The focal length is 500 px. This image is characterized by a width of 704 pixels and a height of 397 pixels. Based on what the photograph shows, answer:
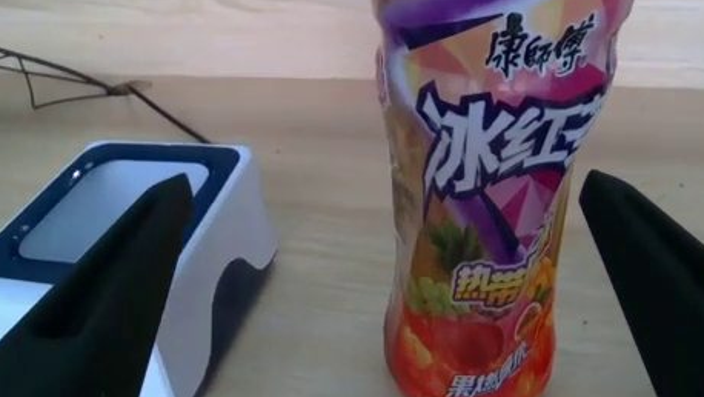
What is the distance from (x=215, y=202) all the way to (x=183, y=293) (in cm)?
4.4

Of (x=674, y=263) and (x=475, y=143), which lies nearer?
(x=674, y=263)

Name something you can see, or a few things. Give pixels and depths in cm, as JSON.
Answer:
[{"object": "drink bottle", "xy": [509, 240], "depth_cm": 13.6}]

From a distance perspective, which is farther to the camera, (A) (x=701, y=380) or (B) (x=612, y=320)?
(B) (x=612, y=320)

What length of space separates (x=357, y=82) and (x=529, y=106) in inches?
14.77

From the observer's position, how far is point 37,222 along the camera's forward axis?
213mm

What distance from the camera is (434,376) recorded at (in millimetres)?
170

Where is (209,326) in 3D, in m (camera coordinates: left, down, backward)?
(0.060, 0.054, -0.204)

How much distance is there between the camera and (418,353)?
171 millimetres

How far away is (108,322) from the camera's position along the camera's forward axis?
0.079 meters

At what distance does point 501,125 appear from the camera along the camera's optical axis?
0.115 metres

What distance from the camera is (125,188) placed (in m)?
0.241

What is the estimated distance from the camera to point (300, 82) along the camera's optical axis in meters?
0.488

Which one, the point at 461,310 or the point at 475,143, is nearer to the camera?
the point at 475,143

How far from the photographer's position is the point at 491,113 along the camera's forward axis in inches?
4.47

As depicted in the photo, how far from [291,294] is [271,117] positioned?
0.219 metres

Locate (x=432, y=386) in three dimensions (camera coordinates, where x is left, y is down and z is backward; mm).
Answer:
(-29, 67, -173)

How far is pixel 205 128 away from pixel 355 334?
27.1 centimetres
